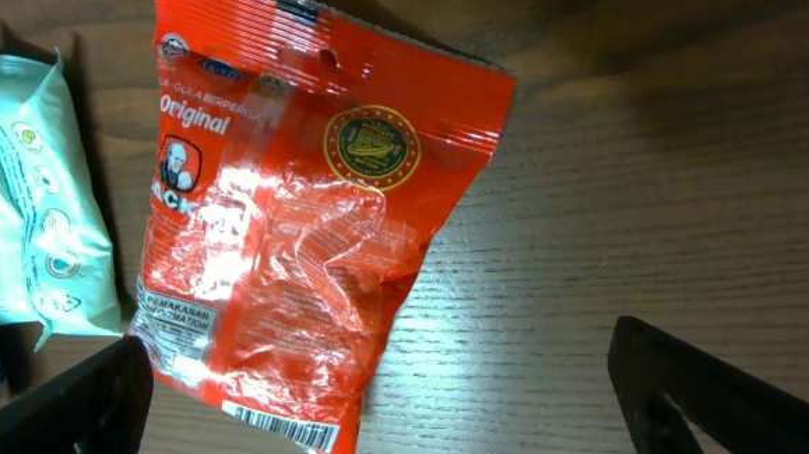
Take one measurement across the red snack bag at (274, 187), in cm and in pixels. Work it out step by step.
Actual span: about 13.9 cm
Endpoints: (200, 396), (337, 13)
Span in the image = sqrt((337 - 200)^2 + (396 - 13)^2) = 407 px
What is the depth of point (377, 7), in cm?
14.5
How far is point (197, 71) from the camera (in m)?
0.137
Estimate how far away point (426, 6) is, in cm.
14.2
